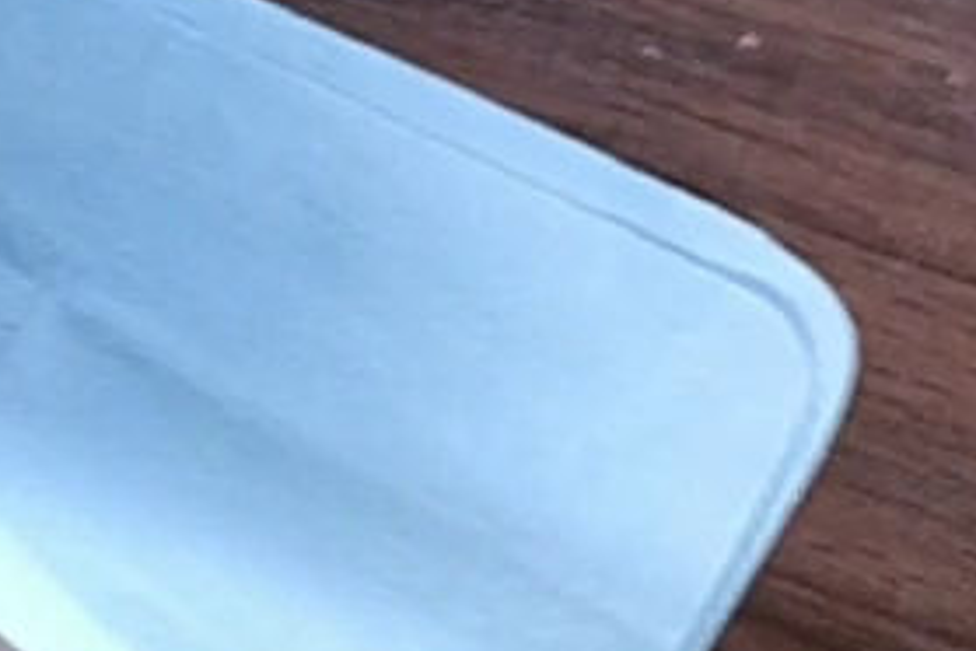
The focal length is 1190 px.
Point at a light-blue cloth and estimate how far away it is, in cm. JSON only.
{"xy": [355, 425], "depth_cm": 10.9}
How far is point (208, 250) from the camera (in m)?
0.117
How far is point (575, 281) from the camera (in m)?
0.104
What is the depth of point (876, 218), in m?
0.096
